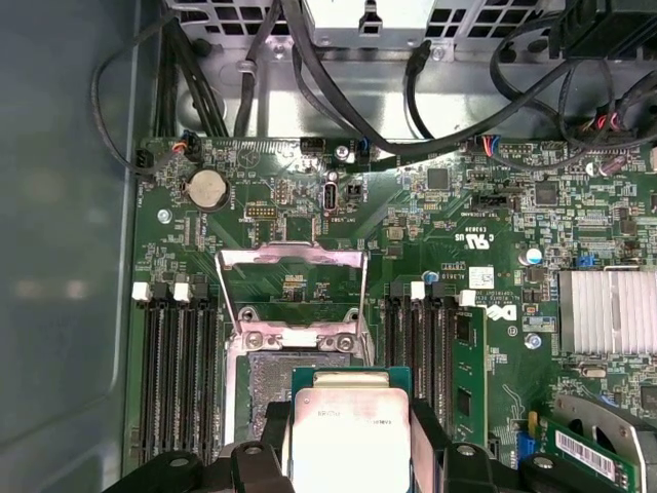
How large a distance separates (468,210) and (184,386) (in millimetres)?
175

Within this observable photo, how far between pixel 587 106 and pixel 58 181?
10.49 inches

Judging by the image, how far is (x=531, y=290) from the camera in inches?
8.36

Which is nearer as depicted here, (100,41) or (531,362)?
(100,41)

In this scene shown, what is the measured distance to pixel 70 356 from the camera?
0.169 meters

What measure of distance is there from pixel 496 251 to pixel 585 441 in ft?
0.309

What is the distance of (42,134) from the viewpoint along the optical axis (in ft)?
0.483

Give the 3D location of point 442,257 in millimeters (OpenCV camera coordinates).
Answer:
(61, 3, 215)

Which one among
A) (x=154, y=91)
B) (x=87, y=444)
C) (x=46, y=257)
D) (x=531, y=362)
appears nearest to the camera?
(x=46, y=257)

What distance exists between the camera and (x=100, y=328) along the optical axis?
7.52 inches

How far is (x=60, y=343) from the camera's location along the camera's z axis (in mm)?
162

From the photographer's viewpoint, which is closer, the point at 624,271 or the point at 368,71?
the point at 624,271

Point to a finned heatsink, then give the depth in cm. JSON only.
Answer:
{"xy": [607, 307], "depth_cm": 19.9}

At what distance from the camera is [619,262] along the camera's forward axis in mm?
214

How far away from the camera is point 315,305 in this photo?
21.3 centimetres

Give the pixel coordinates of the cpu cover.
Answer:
(292, 251)

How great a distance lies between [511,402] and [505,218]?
0.095 metres

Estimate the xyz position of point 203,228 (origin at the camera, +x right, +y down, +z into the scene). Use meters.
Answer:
(-0.065, -0.012, 0.217)

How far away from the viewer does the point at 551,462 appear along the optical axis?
0.102m
